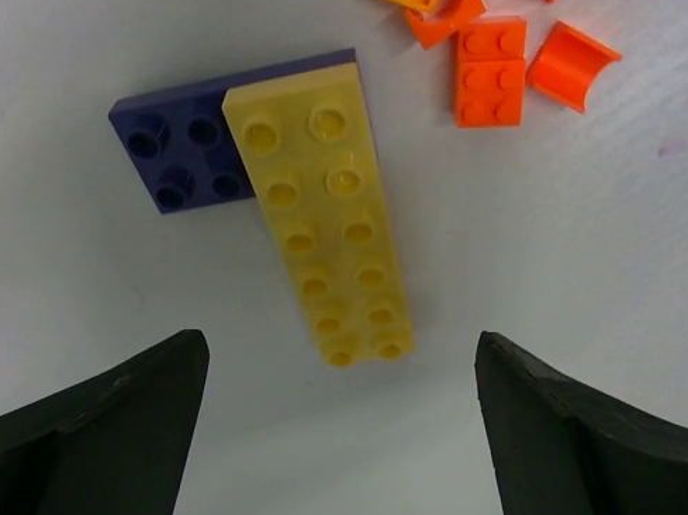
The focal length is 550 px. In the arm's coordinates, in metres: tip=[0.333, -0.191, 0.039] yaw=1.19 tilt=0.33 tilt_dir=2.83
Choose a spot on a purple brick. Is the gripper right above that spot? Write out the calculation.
Purple brick: pixel (173, 132)
Where the gripper would land: (342, 303)
Offset right in the picture ≈ -0.042 m
Offset up in the picture ≈ 0.052 m
Picture right, in the arm's axes = (cos(yaw), sin(yaw)) = (cos(1.19), sin(1.19)) = (0.372, 0.928)
Picture up, in the arm's axes = (-sin(yaw), cos(yaw)) = (-0.928, 0.372)
Move = offset right × picture right + offset up × picture up = -0.042 × (0.372, 0.928) + 0.052 × (-0.928, 0.372) = (-0.064, -0.020) m
New position = tip + move = (0.333, -0.191) + (-0.064, -0.020) = (0.269, -0.211) m
Length of the move = √((-0.064)² + (-0.020)²) = 0.067 m
Lined up (within 0.02 m)? 0.067 ≥ 0.02, so no
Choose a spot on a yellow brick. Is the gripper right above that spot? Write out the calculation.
Yellow brick: pixel (301, 130)
Where the gripper would land: (342, 303)
Offset right in the picture ≈ -0.008 m
Offset up in the picture ≈ 0.055 m
Picture right, in the arm's axes = (cos(yaw), sin(yaw)) = (cos(1.19), sin(1.19)) = (0.372, 0.928)
Picture up, in the arm's axes = (-sin(yaw), cos(yaw)) = (-0.928, 0.372)
Move = offset right × picture right + offset up × picture up = -0.008 × (0.372, 0.928) + 0.055 × (-0.928, 0.372) = (-0.054, 0.013) m
New position = tip + move = (0.333, -0.191) + (-0.054, 0.013) = (0.279, -0.178) m
Length of the move = √((-0.054)² + 0.013²) = 0.056 m
Lined up (within 0.02 m)? 0.056 ≥ 0.02, so no
